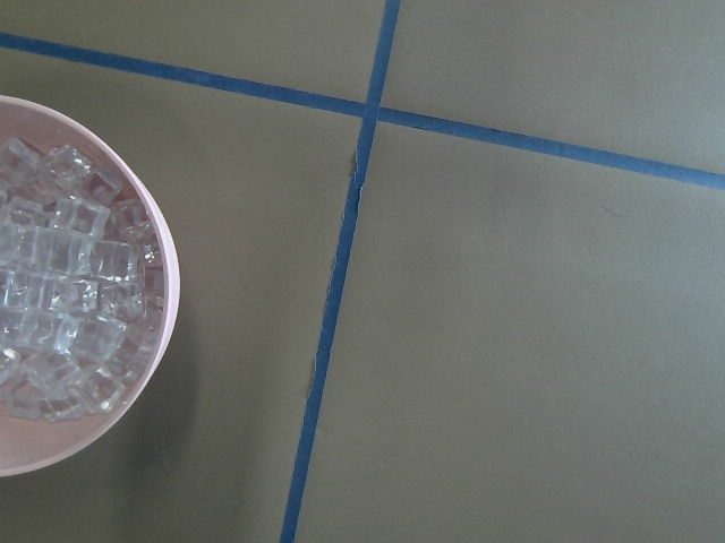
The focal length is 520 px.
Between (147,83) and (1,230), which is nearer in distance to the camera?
(1,230)

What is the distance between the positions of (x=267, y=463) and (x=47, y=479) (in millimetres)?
156

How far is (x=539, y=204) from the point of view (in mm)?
372

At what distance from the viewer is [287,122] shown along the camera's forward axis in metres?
0.368

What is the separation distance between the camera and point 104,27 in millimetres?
366

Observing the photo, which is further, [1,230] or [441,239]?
[441,239]

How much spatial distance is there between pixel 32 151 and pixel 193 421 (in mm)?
204

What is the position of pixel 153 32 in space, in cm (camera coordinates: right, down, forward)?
(-14.7, -16.7, 36.6)

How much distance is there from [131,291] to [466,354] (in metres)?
0.225

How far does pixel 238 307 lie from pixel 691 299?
0.324m

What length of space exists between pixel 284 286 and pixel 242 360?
0.196 feet

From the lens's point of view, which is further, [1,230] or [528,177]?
[528,177]

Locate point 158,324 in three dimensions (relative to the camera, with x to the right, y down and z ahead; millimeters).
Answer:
(-125, 33, 317)

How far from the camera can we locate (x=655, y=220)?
0.374 meters

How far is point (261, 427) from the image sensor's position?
37.1 centimetres

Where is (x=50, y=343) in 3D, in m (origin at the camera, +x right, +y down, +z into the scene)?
(-0.184, 0.043, 0.307)

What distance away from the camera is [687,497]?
1.238 ft

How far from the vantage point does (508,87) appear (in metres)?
0.371

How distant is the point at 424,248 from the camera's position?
0.371 m

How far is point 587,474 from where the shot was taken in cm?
37.5

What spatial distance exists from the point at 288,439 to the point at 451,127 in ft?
0.819
